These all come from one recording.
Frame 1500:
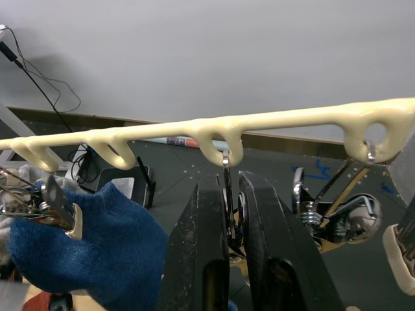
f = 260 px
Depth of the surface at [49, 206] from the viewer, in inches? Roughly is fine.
6
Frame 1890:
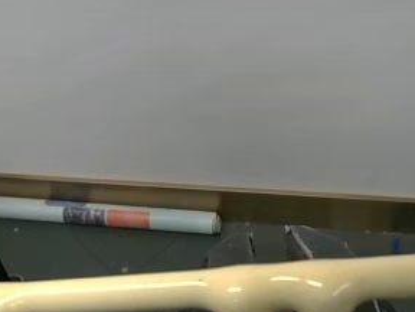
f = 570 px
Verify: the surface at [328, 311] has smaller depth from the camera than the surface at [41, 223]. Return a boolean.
true
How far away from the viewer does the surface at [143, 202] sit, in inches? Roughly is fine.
46
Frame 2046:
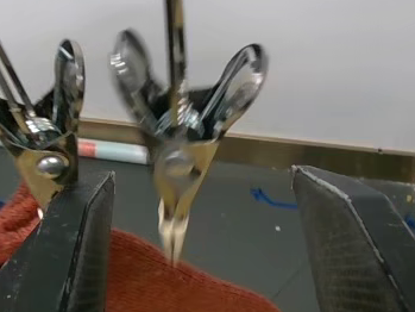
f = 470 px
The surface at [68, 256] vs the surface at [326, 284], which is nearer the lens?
surface at [68, 256]
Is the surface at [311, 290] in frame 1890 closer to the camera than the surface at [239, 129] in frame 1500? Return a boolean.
true
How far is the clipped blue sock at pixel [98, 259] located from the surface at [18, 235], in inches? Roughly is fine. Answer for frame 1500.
3
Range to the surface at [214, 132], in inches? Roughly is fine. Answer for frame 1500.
4
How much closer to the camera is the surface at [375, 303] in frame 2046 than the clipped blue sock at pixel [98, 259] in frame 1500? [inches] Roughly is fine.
6
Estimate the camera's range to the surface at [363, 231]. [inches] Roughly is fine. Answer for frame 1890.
43
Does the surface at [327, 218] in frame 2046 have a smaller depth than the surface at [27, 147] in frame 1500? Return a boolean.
true
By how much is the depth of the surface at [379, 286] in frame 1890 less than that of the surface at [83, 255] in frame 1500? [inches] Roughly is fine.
6
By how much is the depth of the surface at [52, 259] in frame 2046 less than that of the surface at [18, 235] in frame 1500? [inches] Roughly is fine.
4
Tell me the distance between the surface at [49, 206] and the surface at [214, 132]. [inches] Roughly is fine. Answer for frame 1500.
4
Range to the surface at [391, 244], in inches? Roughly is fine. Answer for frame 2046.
3
